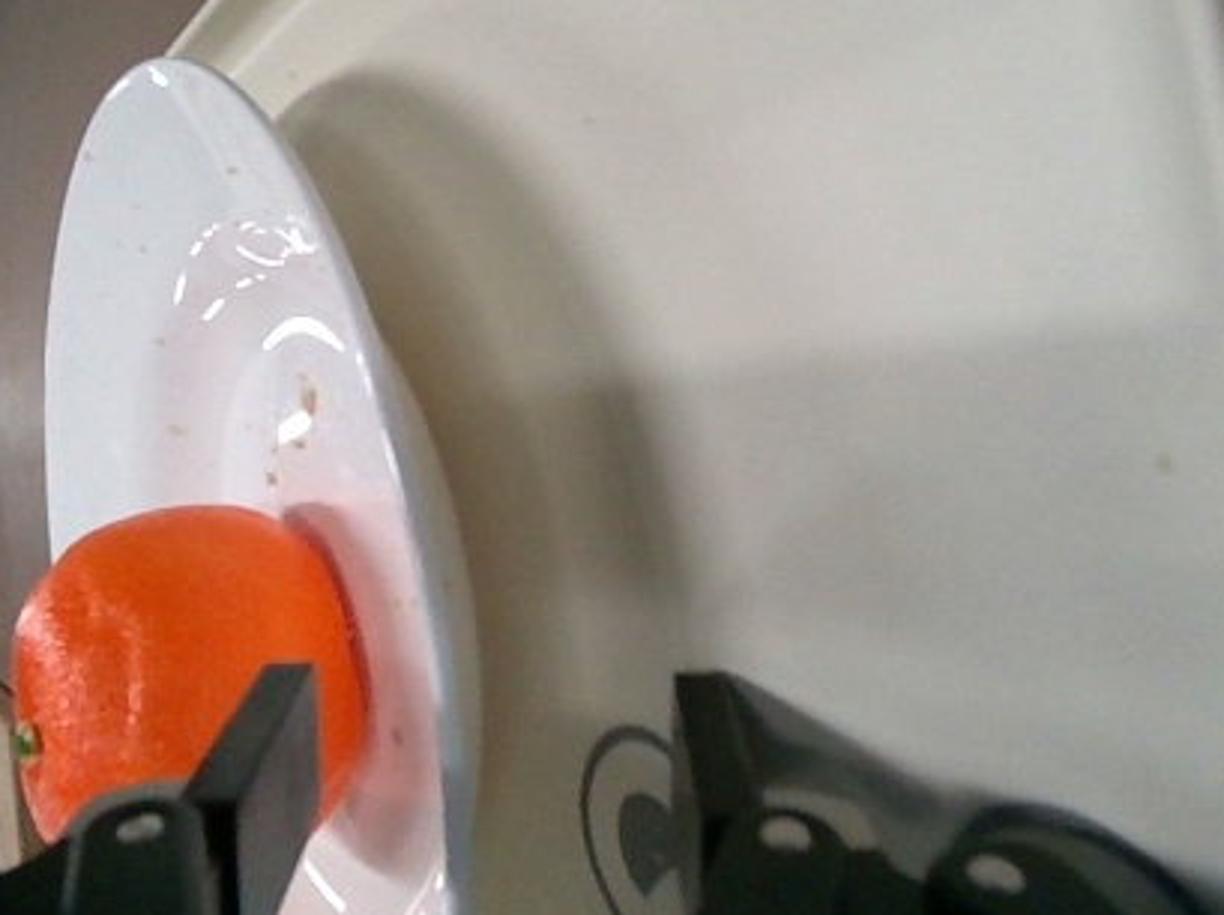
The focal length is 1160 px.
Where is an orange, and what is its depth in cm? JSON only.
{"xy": [169, 665], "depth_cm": 20.4}
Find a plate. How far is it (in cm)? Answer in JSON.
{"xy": [210, 336], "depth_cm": 27.8}
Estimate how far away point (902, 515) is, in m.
0.129
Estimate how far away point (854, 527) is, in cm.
13.5
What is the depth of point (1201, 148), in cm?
9.9
